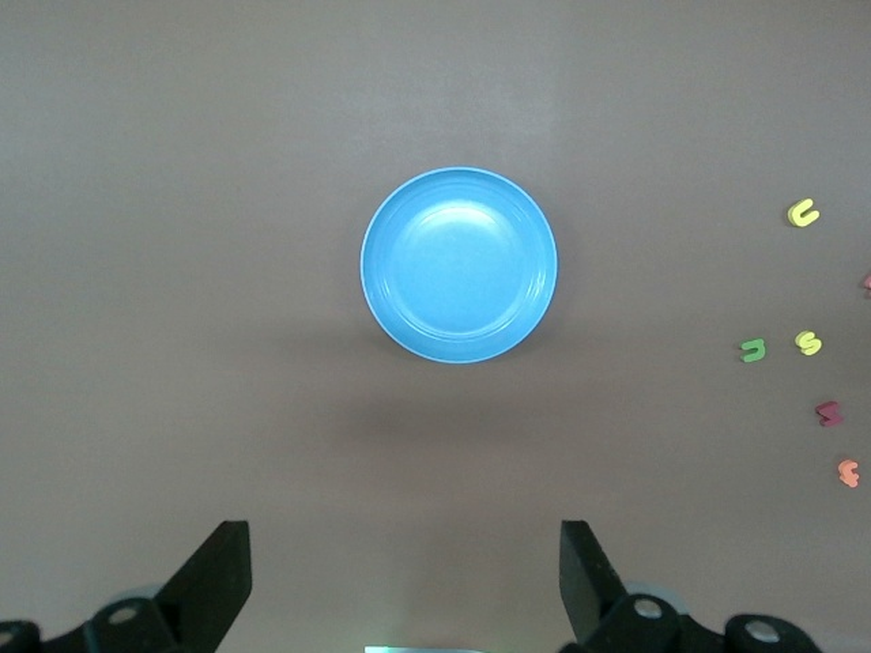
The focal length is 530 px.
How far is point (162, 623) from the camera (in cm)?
10.1
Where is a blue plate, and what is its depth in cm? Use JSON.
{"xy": [457, 259], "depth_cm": 54.3}
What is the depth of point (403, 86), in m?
0.513
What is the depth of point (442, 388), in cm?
57.9
